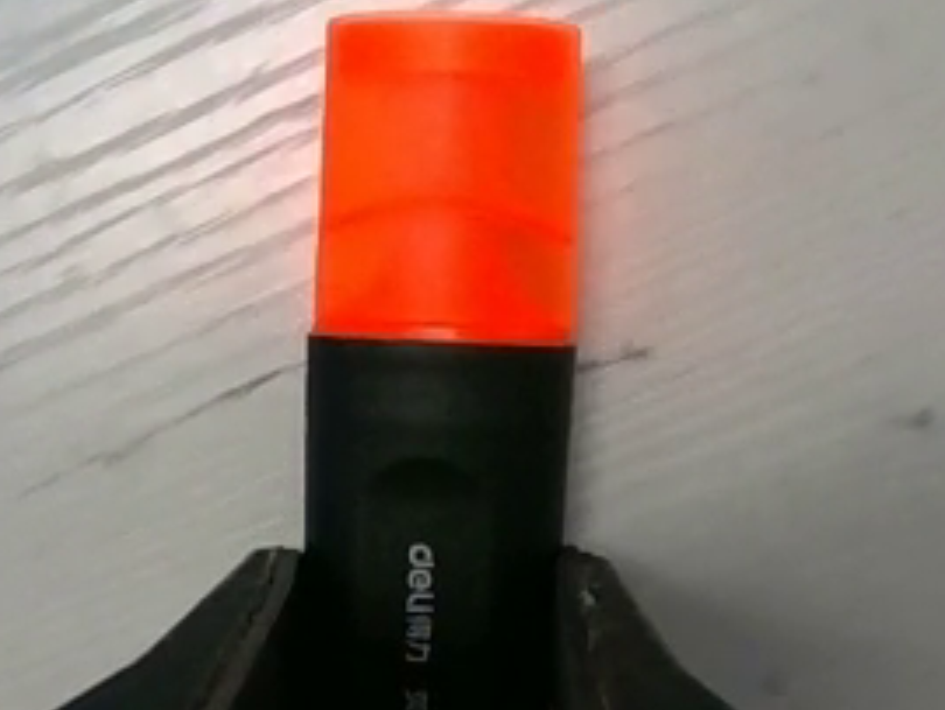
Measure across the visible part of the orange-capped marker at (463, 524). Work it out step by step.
Real size ~ 2.6 cm
Opposite edges: (309, 515), (561, 531)
Size in pixels = sqrt((561 - 309)**2 + (531 - 515)**2) = 253 px
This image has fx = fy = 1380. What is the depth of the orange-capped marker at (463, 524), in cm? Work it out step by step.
Depth = focal length * real size / size in pixels = 1380 * 2.6 / 253 = 14.2 cm
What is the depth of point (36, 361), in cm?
15.2
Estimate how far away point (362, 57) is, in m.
0.13
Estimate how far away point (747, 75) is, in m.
0.15
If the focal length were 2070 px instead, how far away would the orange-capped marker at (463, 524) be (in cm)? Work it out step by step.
Depth = focal length * real size / size in pixels = 2070 * 2.6 / 253 = 21.3 cm
